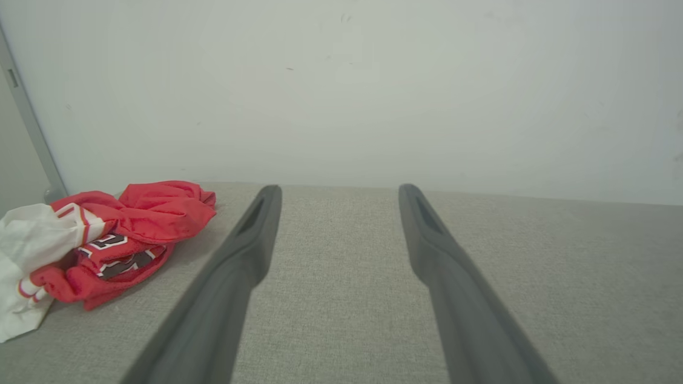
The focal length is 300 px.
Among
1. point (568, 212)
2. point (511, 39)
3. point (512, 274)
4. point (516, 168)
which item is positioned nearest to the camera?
point (512, 274)

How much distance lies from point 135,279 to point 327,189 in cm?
27.5

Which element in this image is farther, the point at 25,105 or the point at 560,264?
the point at 25,105

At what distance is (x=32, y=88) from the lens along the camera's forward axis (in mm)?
642

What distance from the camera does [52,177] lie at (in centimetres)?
73.8

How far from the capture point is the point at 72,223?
27.0 centimetres

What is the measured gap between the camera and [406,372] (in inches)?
8.69

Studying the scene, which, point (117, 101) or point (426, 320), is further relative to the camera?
point (117, 101)

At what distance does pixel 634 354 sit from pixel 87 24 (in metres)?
0.947

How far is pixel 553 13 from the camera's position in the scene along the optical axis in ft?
1.598

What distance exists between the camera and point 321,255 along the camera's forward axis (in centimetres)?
32.7

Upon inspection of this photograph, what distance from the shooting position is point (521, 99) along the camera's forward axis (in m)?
0.565

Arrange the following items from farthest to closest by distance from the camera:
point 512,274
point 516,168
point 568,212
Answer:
1. point 516,168
2. point 568,212
3. point 512,274

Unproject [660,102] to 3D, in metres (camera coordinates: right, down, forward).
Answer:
(0.656, -0.183, 0.543)

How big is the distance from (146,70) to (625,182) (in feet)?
3.567

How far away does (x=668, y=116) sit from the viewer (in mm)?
555

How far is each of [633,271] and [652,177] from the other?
52.2 centimetres

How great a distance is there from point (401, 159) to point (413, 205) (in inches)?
22.52

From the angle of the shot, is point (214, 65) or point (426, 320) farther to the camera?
point (214, 65)

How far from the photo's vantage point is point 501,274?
302mm

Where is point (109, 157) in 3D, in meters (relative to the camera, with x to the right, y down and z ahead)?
(-0.562, -0.083, 0.714)

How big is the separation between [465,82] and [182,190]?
0.526m

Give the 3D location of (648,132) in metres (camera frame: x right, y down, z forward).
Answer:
(0.657, -0.124, 0.575)
